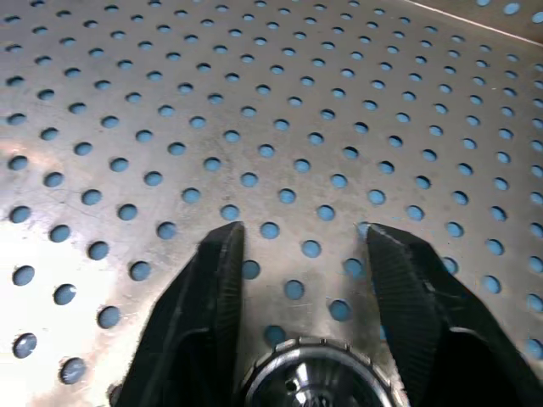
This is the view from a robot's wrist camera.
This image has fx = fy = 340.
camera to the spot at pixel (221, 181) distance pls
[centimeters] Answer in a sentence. The spot at pixel (221, 181) sits 12.2 cm from the camera.
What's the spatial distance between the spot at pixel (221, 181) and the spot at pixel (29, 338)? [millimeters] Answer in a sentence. The distance separating the spot at pixel (221, 181) and the spot at pixel (29, 338) is roughly 73 mm.
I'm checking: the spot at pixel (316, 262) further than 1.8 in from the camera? Yes.
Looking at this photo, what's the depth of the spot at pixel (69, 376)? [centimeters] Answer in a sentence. The z-distance from the camera to the spot at pixel (69, 376) is 8.7 cm.
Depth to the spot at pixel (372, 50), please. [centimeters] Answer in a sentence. The spot at pixel (372, 50) lies at roughly 17.0 cm from the camera.
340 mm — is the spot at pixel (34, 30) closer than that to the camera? Yes.
